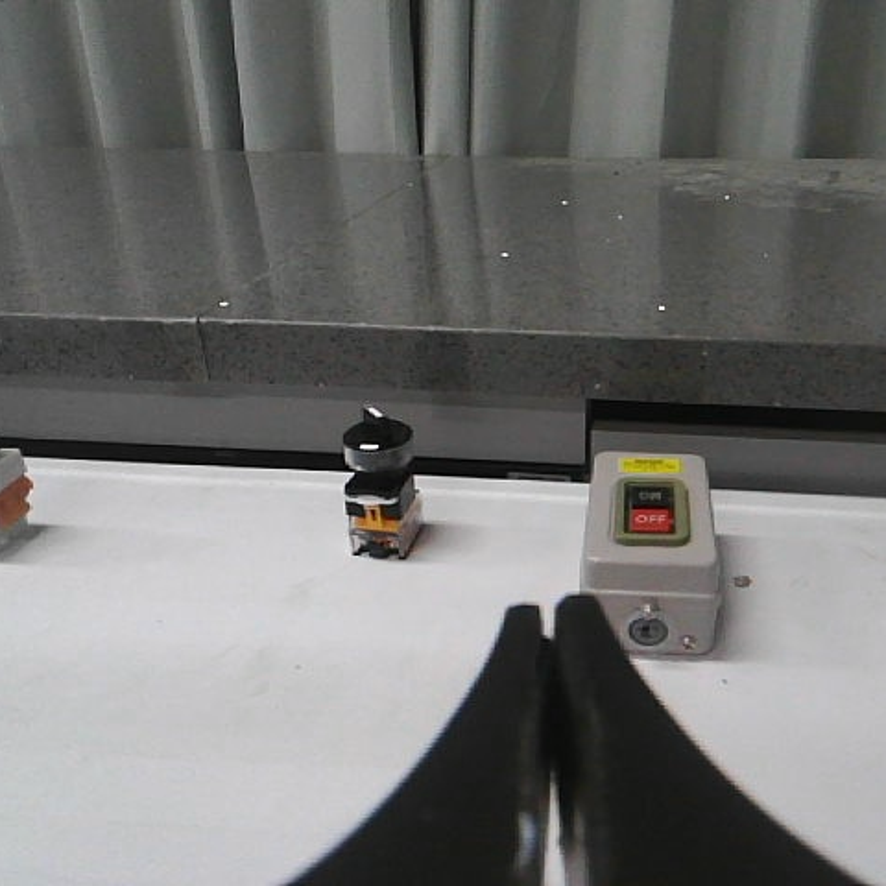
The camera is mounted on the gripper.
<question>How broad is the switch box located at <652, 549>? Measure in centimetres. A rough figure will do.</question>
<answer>6</answer>
